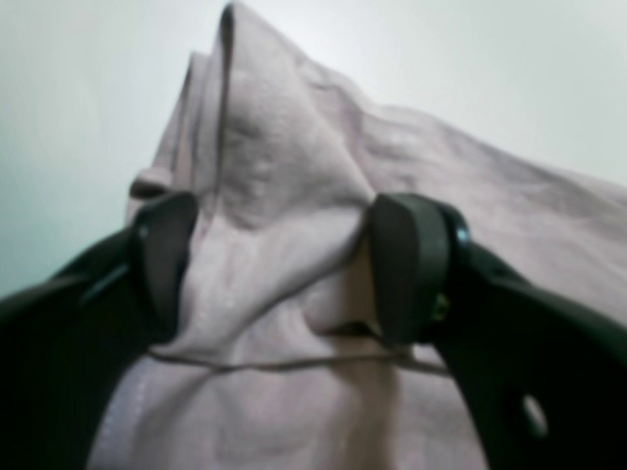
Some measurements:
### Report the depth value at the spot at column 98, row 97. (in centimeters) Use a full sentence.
From where the picture was taken, the spot at column 98, row 97 is about 9.9 centimeters away.

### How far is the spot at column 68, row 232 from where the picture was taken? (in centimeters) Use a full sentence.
The range from the camera to the spot at column 68, row 232 is 9.5 centimeters.

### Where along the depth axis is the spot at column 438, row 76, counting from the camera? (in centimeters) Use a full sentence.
The camera sees the spot at column 438, row 76 at a depth of 13.1 centimeters.

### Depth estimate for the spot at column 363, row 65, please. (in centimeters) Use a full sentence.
In camera coordinates, the spot at column 363, row 65 has a depth of 12.4 centimeters.

